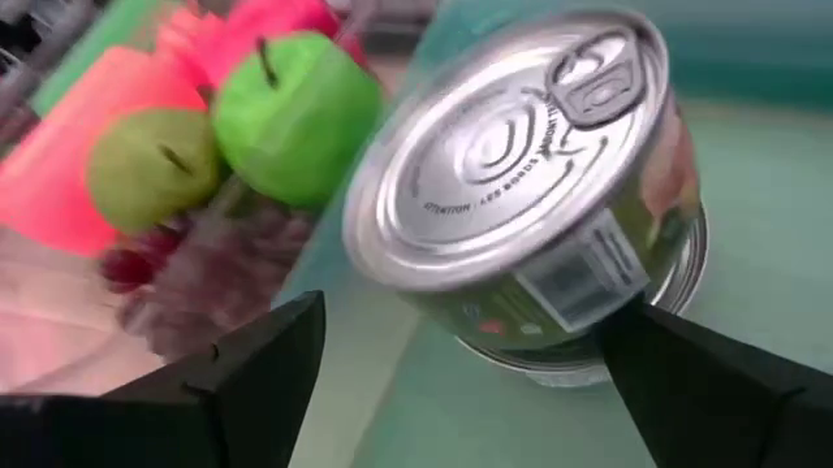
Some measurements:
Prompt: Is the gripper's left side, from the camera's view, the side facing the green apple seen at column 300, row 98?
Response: yes

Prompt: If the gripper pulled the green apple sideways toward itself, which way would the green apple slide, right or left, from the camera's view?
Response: right

